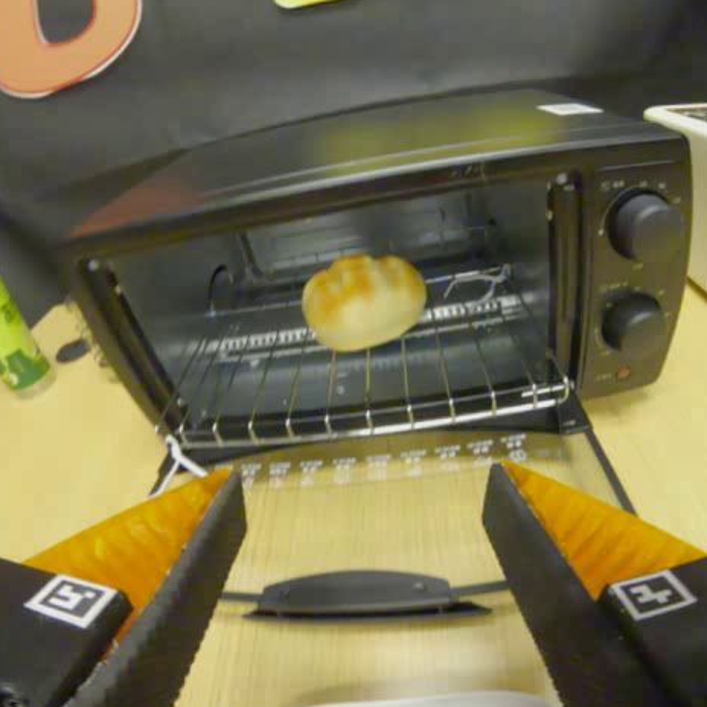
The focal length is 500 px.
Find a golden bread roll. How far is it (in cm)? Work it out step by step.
Location: (367, 291)
Endpoints: (305, 319), (422, 280)
Span in pixels = √((422 − 305)² + (319 − 280)²) = 123 px
Real span ≈ 7.0 cm
Distance = focal length × real span ÷ span in pixels = 500 × 7.0 ÷ 123 = 28.5 cm
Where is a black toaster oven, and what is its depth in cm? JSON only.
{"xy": [556, 177], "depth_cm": 20.6}
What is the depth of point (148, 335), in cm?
26.8
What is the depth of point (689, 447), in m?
0.242
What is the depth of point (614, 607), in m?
0.062
